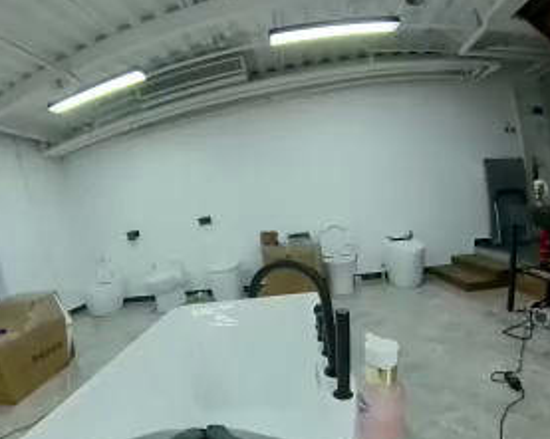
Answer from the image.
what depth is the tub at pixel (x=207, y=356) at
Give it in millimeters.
1292mm

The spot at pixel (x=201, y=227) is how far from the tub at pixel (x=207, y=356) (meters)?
2.764m

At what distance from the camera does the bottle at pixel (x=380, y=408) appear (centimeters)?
30.1cm

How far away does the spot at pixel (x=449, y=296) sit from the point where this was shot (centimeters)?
273.4cm

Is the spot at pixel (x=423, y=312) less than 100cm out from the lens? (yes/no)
No

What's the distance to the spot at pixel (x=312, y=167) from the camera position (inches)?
151.9in

